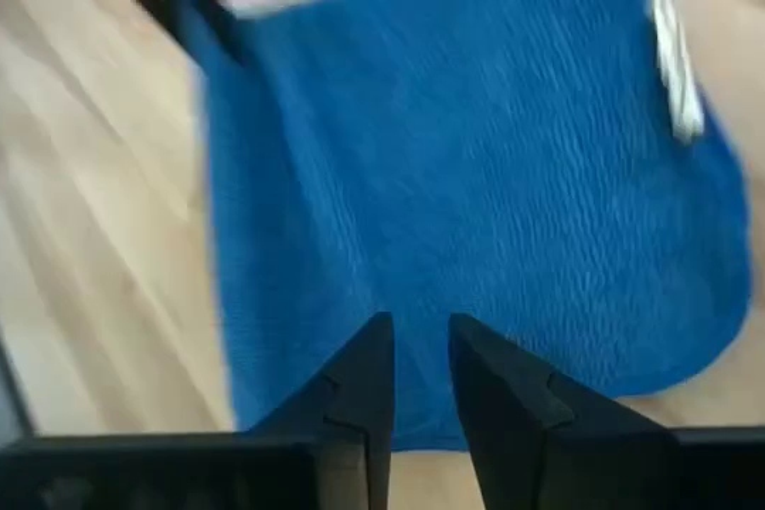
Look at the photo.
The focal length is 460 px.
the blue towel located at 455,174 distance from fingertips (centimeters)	5.8
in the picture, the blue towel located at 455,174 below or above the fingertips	above
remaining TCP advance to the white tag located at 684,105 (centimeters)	2.3
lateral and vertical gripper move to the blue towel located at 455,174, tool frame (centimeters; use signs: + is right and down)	1.0, -2.8
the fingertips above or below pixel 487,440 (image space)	above
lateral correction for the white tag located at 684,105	right
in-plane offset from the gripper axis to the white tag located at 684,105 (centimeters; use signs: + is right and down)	6.3, -5.0
